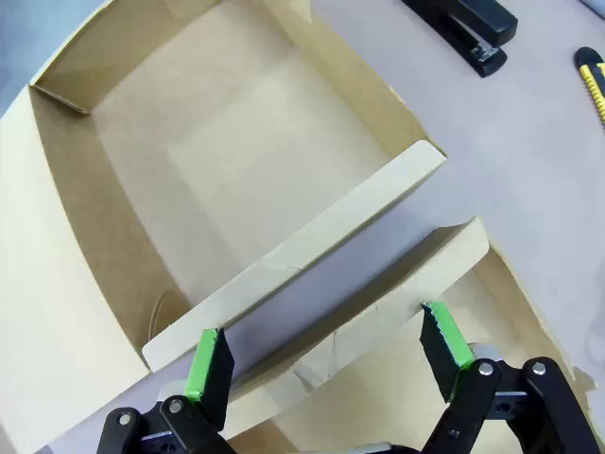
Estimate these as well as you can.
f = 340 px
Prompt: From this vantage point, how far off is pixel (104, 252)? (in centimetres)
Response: 18.9

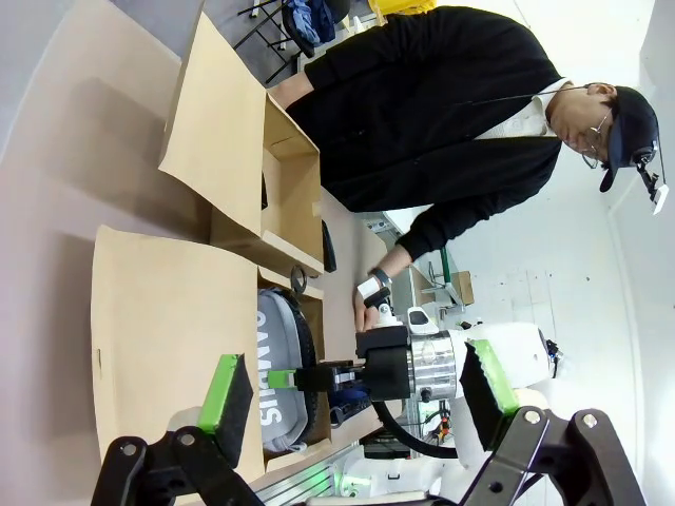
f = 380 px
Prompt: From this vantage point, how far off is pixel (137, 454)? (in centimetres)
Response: 8.0

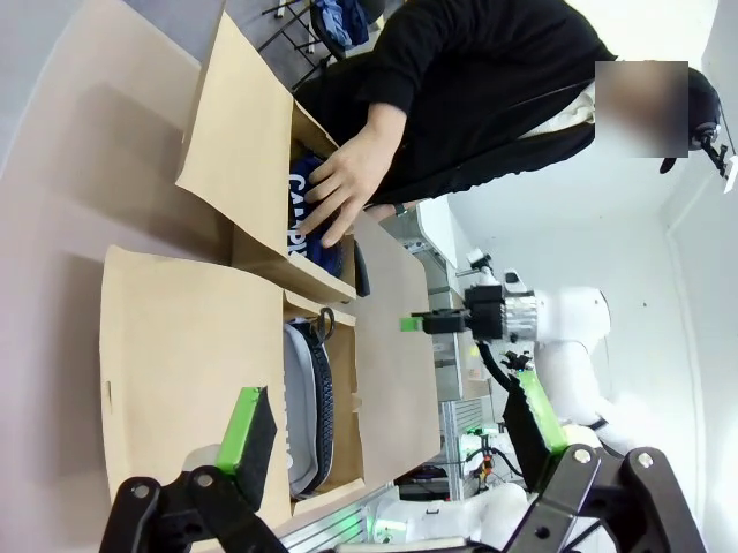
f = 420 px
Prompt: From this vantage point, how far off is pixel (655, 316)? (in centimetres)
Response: 271.8

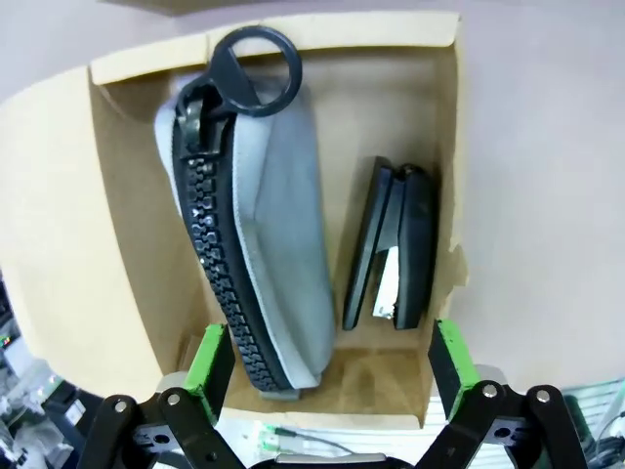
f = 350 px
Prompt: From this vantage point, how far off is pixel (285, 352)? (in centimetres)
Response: 20.2

